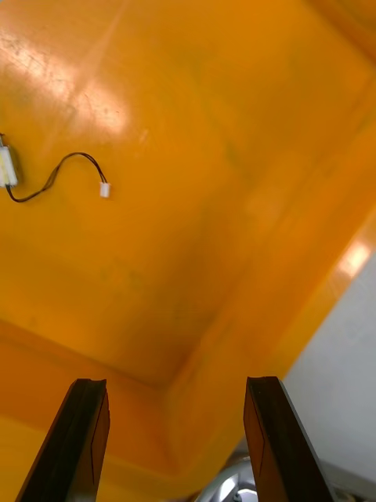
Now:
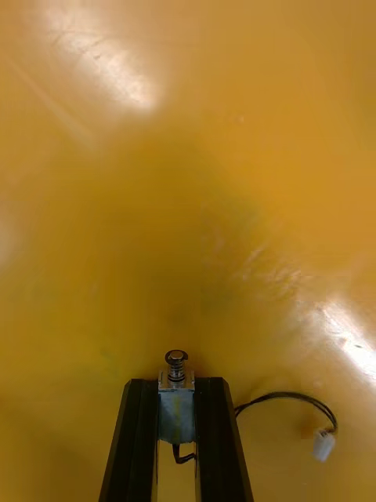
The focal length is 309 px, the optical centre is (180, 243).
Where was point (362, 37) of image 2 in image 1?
out of view
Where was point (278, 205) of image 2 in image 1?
[34, 35]
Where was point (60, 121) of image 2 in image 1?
out of view
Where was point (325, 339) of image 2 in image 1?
[97, 112]
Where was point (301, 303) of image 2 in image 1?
[73, 92]
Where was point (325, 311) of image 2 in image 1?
[89, 94]
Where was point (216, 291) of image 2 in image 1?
[21, 95]
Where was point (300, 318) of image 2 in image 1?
[76, 102]
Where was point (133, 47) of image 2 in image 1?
out of view
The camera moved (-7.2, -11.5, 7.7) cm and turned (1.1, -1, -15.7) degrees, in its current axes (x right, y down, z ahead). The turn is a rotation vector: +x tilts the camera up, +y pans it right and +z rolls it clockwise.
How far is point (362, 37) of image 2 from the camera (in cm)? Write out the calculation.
Same point in image 1: out of view, so can't triangulate
Estimated depth ≈ 8.1 cm
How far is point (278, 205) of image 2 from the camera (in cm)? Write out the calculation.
Same point in image 1: (34, 35)
Lens distortion: small
With the camera's turn undone = (34, 35) rotated by (-1.1, 1, 15.7) degrees = (102, 15)
Disparity in y = 15 − 205 = -190 px
Pixels from centre = 15 − 243 = -228 px
Depth = (focal length × move down − pixels from centre × move ahead) ÷ disparity = (309 × (-11.5) − (-228) × 7.7) ÷ (-190) = (-3553.5 − (-1755.6)) ÷ (-190) = -1797.9 ÷ (-190) = 9.5 cm
